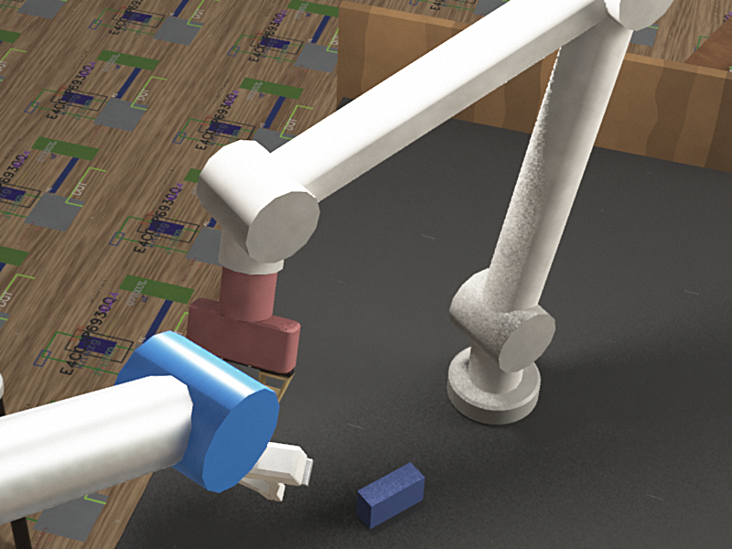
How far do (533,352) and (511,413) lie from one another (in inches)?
3.67

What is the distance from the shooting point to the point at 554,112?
5.535 feet

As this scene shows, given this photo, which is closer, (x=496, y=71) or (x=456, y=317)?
(x=496, y=71)

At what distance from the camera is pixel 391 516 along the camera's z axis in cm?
182.0

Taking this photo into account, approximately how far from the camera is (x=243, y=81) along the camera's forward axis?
3.751m

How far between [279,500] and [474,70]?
1.634ft

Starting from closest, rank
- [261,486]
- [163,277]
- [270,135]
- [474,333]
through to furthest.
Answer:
[261,486], [474,333], [163,277], [270,135]

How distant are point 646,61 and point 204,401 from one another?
1329mm

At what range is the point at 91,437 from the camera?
1.045m

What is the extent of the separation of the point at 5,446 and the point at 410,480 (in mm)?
880

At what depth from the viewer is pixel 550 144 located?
67.14 inches

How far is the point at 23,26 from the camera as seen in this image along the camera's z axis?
390.1 cm

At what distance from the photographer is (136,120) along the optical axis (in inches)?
142.48

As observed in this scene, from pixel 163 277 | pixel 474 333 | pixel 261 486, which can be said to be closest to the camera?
pixel 261 486

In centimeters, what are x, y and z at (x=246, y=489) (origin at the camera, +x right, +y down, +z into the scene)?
(-14.9, 26.7, 184.7)

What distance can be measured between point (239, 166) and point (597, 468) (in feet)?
2.128

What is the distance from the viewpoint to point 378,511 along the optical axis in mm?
1795

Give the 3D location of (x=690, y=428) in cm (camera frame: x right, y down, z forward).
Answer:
(42.5, 20.2, 194.5)

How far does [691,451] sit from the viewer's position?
75.44 inches

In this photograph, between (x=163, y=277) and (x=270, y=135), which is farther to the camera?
(x=270, y=135)

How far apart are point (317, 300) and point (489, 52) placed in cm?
62.8

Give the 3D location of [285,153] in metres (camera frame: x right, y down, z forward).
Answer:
(-0.086, -0.128, 1.567)

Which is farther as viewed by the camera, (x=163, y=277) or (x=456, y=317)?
(x=163, y=277)
